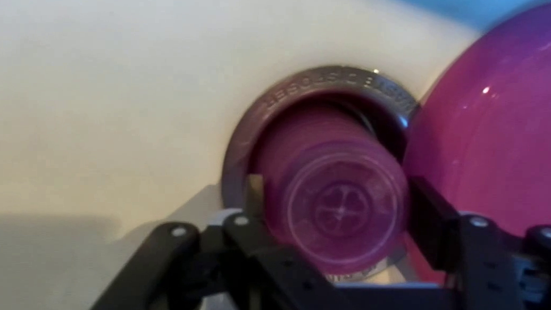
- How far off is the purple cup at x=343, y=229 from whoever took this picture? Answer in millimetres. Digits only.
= 153
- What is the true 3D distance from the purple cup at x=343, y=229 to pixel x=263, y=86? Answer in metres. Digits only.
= 0.074
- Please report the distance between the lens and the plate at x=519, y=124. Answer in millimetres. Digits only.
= 196
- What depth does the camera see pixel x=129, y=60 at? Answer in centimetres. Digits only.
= 16.7
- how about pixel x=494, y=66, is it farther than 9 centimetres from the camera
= Yes
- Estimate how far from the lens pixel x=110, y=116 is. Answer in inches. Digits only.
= 6.7
